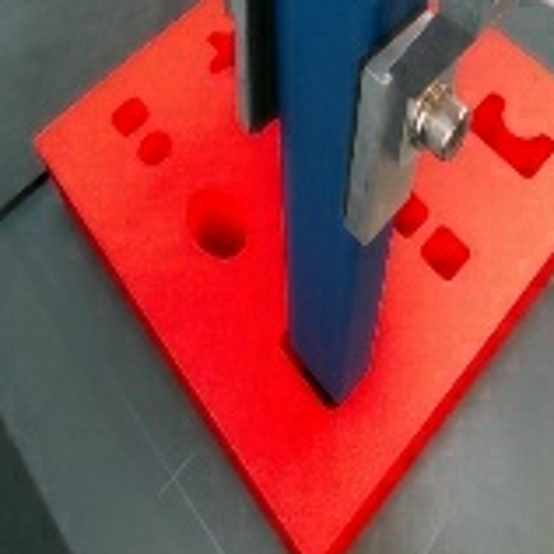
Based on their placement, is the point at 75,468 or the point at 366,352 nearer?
the point at 366,352

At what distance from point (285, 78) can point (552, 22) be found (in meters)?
0.32

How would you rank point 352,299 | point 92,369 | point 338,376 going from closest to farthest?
point 352,299 → point 338,376 → point 92,369

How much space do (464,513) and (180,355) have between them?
0.476ft

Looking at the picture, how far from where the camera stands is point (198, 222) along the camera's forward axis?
0.963ft

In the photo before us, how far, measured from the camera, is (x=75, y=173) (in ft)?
0.96

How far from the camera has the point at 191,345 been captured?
250 mm

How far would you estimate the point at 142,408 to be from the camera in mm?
293

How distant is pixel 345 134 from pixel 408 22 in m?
0.03

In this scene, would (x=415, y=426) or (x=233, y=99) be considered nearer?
(x=415, y=426)

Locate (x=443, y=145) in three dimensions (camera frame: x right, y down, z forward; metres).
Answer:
(0.035, -0.021, 0.115)

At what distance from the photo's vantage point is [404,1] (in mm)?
117

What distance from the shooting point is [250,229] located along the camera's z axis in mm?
272

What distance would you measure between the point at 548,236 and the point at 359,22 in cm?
18.1

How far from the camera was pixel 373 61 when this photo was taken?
0.11 meters

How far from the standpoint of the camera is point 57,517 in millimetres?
274

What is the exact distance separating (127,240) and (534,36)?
0.30 m

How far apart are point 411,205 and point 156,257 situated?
130mm

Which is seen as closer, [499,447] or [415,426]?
[415,426]

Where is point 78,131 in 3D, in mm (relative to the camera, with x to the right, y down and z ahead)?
(-111, -61, 306)

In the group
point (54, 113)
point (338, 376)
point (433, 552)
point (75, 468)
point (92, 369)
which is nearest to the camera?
point (338, 376)

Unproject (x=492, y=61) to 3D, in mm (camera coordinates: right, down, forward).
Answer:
(121, -91, 305)

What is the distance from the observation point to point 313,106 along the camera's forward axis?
14.6 cm
